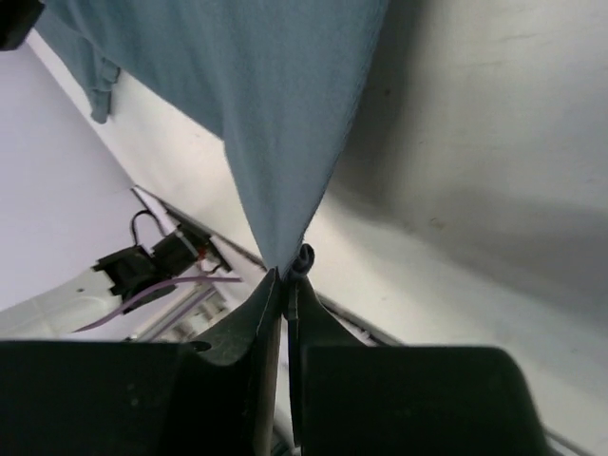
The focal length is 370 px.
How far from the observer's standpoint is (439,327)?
6.84 inches

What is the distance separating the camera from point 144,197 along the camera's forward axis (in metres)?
0.78

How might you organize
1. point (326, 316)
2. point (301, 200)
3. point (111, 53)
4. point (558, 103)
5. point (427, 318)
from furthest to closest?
point (111, 53)
point (427, 318)
point (301, 200)
point (326, 316)
point (558, 103)

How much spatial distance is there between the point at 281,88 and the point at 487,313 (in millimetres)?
109

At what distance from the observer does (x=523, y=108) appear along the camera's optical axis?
0.08 meters

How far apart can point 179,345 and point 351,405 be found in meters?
0.02

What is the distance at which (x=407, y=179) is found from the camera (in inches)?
4.87

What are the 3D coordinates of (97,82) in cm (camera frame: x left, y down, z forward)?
(19.3, -14.1, 34.3)

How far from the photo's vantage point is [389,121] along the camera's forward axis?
0.370 feet

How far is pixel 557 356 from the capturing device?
0.406ft

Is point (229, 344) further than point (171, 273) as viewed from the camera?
No

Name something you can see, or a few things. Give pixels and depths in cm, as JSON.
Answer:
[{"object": "slate blue t-shirt", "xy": [275, 114], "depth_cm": 12.8}, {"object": "white bench", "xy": [475, 142], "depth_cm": 9.5}]

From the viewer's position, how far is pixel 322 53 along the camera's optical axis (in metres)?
0.10

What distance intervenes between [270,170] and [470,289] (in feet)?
0.29

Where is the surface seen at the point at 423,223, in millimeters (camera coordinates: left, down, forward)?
(-42, -4, 132)

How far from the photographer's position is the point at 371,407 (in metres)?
0.03

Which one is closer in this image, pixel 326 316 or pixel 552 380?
pixel 326 316

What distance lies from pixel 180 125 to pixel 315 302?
218 millimetres
